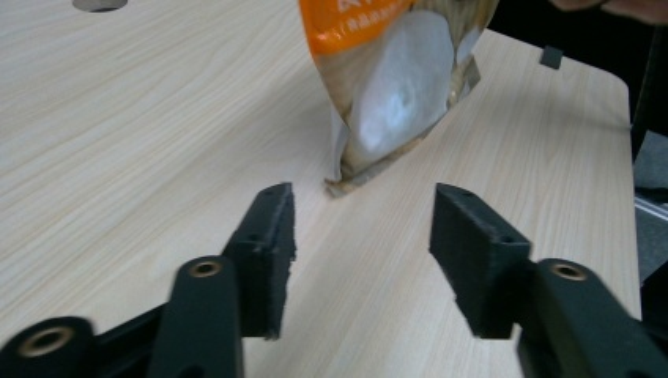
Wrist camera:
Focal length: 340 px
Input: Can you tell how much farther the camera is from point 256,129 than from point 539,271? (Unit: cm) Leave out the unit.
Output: 18.8
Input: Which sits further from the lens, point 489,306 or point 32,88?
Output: point 32,88
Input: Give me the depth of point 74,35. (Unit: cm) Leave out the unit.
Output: 30.3
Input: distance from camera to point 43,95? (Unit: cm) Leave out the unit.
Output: 25.2
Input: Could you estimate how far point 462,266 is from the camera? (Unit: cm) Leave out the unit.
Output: 8.6
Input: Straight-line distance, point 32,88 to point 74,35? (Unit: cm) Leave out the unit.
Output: 7.9
